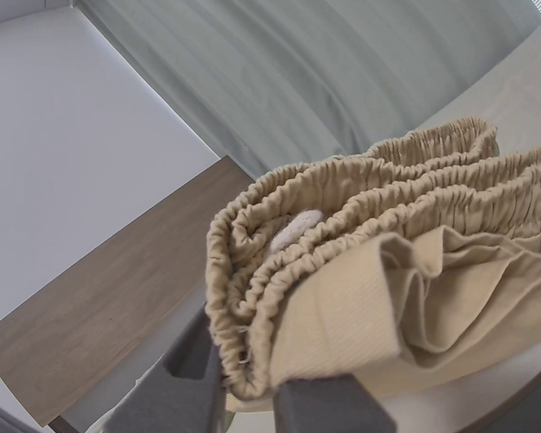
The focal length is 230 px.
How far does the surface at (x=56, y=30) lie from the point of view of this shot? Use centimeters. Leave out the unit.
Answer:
96.4
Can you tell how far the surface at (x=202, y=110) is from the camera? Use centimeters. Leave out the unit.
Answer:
120.2
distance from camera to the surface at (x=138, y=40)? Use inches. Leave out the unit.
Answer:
41.4
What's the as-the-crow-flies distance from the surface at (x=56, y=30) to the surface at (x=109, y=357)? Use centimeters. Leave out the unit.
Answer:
220.1
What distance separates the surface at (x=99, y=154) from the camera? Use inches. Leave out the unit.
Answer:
38.2
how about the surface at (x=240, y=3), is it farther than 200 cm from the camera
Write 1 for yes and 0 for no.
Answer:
0
